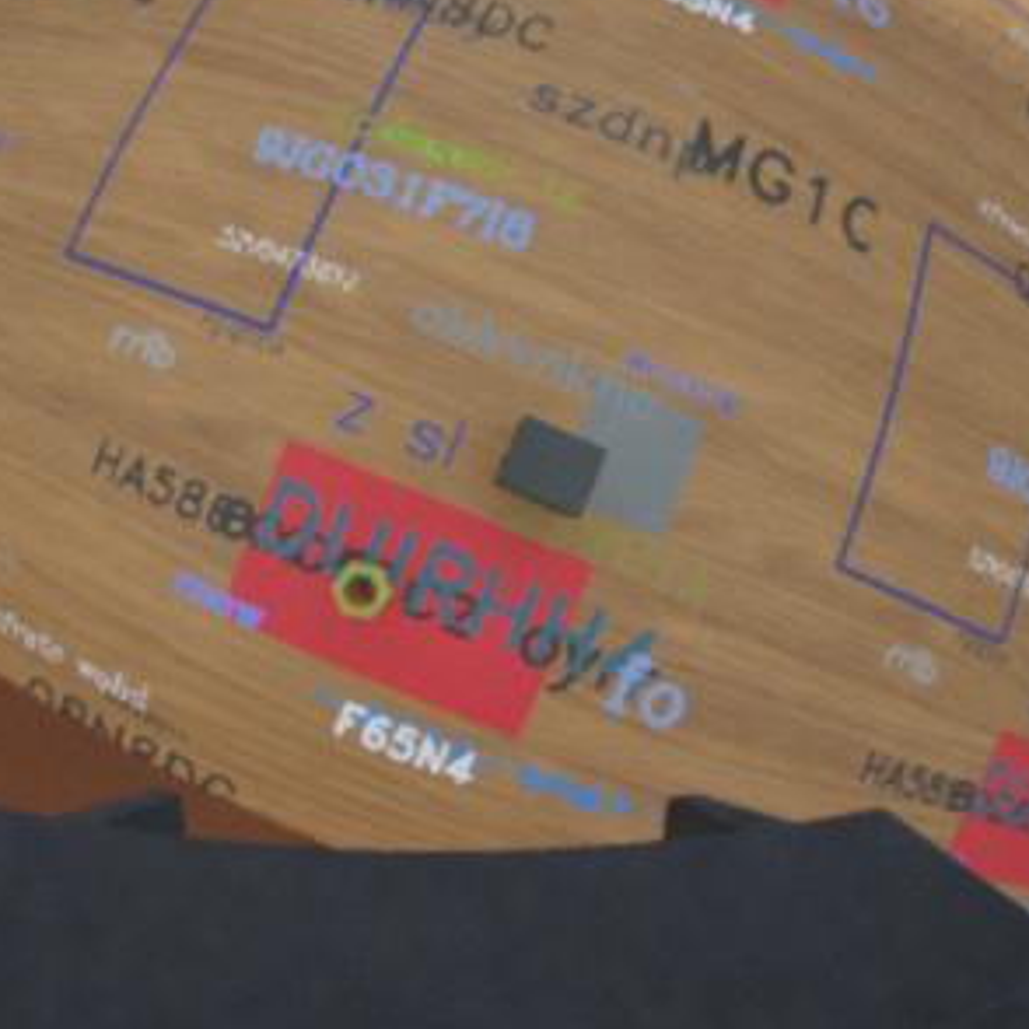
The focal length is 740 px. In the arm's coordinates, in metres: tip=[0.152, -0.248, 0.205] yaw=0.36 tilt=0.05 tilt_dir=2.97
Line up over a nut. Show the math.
Nut: at (344, 596)
Spot straight below the gripper: (445, 648)
Offset right in the image ≈ -0.037 m
Offset up in the image ≈ 0.021 m
Image right, in the arm's axes = (cos(yaw), sin(yaw)) = (cos(0.36), sin(0.36)) = (0.936, 0.352)
Image up, in the arm's axes = (-sin(yaw), cos(yaw)) = (-0.352, 0.936)
Move = offset right × image right + offset up × image up = -0.037 × (0.936, 0.352) + 0.021 × (-0.352, 0.936) = (-0.042, 0.007) m
Target = tip + move = (0.152, -0.248) + (-0.042, 0.007) = (0.110, -0.241) m
Length of the move = √((-0.042)² + 0.007²) = 0.043 m
Lined up before moving (within 0.02 m)? 0.043 ≥ 0.02, so no
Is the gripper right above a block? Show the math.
Block: at (551, 467)
Spot straight below the gripper: (445, 648)
Offset right in the image ≈ 0.036 m
Offset up in the image ≈ 0.069 m
Image right, in the arm's axes = (cos(yaw), sin(yaw)) = (cos(0.36), sin(0.36)) = (0.936, 0.352)
Image up, in the arm's axes = (-sin(yaw), cos(yaw)) = (-0.352, 0.936)
Move = offset right × image right + offset up × image up = 0.036 × (0.936, 0.352) + 0.069 × (-0.352, 0.936) = (0.009, 0.077) m
Target = tip + move = (0.152, -0.248) + (0.009, 0.077) = (0.161, -0.171) m
Length of the move = √(0.009² + 0.077²) = 0.078 m
Lined up (within 0.02 m)? 0.078 ≥ 0.02, so no
